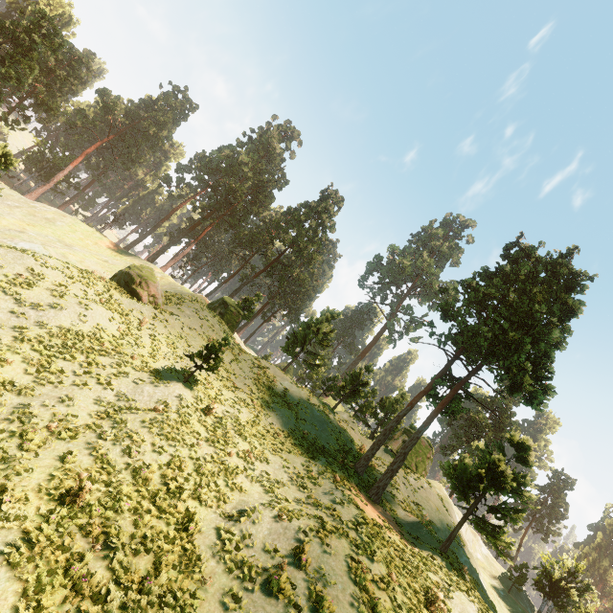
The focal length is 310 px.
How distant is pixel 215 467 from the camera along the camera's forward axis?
13.5m

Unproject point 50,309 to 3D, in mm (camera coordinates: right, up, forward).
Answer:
(-14146, -185, 16922)

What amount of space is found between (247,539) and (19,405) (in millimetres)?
10139

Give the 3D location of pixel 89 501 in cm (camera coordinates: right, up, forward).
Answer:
(-640, -575, 904)

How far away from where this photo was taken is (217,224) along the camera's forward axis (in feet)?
192

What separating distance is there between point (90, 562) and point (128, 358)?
468 inches

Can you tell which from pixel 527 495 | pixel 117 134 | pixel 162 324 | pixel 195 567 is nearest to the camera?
pixel 195 567

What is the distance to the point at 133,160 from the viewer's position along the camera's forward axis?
6131 cm

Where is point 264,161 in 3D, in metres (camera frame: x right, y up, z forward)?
(-8.28, 28.84, 60.91)

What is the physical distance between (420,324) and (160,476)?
58573mm

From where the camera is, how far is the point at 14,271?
17.5 m

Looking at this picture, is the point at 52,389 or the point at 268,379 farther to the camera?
the point at 268,379

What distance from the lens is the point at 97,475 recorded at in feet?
33.9

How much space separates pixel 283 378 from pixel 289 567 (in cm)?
2036

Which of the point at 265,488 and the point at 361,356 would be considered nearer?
the point at 265,488

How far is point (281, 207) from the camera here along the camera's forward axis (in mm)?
66125

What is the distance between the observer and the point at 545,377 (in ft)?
69.4

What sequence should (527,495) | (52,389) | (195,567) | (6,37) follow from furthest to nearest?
(6,37), (527,495), (52,389), (195,567)

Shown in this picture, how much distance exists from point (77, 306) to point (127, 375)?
5.86 metres

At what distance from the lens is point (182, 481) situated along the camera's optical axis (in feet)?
38.7

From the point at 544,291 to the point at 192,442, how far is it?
81.9 ft

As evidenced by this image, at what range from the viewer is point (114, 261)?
1746 inches

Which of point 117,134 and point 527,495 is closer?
point 527,495
